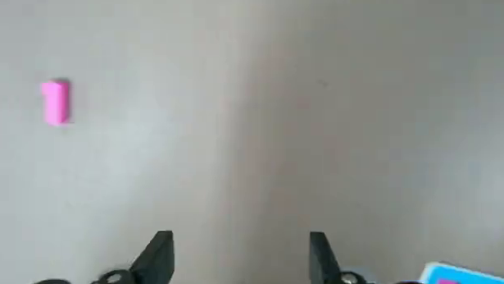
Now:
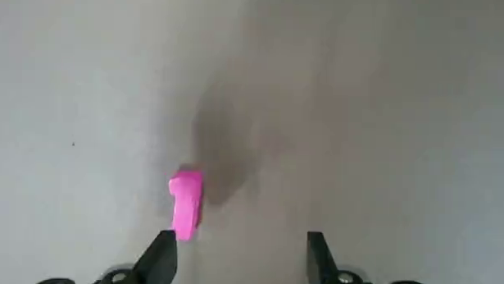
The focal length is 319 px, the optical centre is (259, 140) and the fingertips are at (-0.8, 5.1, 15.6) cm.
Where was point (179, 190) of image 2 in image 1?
[50, 90]
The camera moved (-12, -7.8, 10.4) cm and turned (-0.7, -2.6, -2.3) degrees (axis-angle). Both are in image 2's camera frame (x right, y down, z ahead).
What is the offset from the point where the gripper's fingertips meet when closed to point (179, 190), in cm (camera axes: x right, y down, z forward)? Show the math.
In image 1: (50, 90)
Lens distortion: small
Without the rotation = (50, 90) rotated by (0.7, 2.6, 2.3) degrees = (72, 80)
Disparity in y = 80 - 190 = -110 px
Pixels from centre = 80 - 140 = -60 px
Depth = (focal length * move down - pixels from centre * move ahead) / disparity = (319 * (-7.8) - (-60) * 10.4) / (-110) = (-2488.2 - (-624)) / (-110) = -1864.2 / (-110) = 16.9 cm
Right of the camera = (x - centre x) * depth / focal length = (179 - 259) * 16.9 / 319 = -4.2 cm
Down from the camera = (y - centre y) * depth / focal length = (190 - 140) * 16.9 / 319 = 2.6 cm
Offset = (right, down, depth) - fingertips = (-4.2, 2.6, 16.9) - (-0.8, 5.1, 15.6) = (-3.4, -2.5, 1.3) cm
Would closing now pinch that exact spot? no
